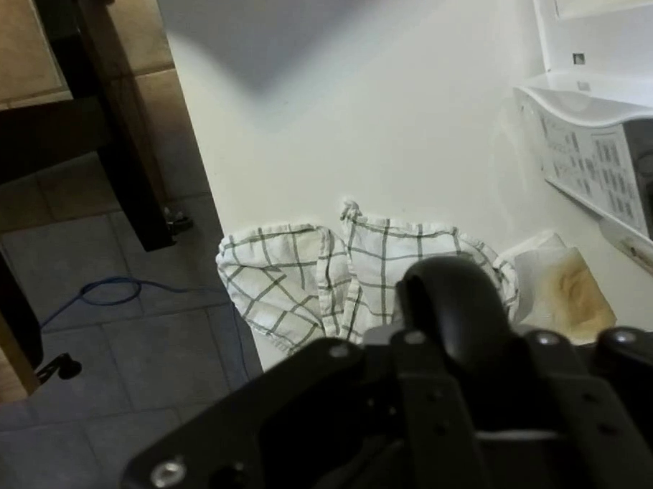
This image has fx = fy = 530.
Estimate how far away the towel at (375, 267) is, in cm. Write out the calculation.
Actual span: about 30.3 cm
Opposite edges: (228, 293), (490, 248)
Span in the image = sqrt((490 - 228)^2 + (293 - 248)^2) = 266 px
Distance = focal length * actual span / span in the image = 530 * 30.3 / 266 = 60.4 cm
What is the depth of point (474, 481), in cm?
7.4
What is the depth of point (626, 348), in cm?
11.9
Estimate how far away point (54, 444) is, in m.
1.68
